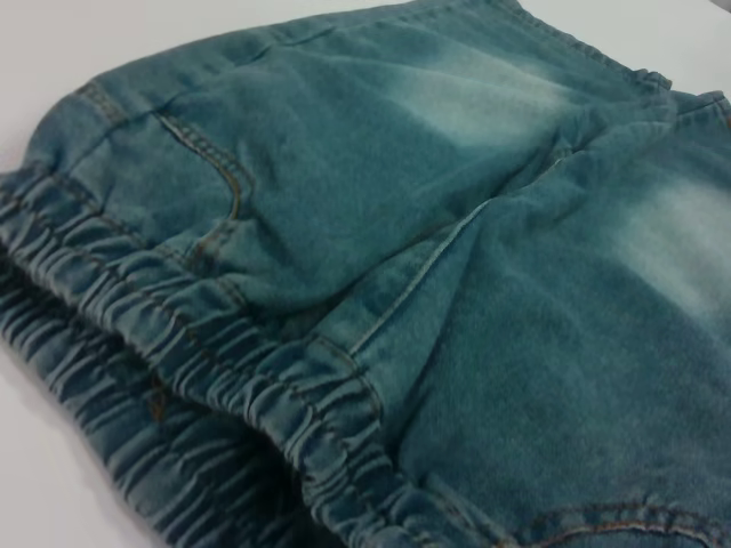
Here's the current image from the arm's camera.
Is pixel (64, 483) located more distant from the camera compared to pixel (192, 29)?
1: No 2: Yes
1
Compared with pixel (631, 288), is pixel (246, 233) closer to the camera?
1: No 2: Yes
2
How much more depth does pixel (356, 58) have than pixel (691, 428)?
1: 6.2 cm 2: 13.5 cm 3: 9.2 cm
2
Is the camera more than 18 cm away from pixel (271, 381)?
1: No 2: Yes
2
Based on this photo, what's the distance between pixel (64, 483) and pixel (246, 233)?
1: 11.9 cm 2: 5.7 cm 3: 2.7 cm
1
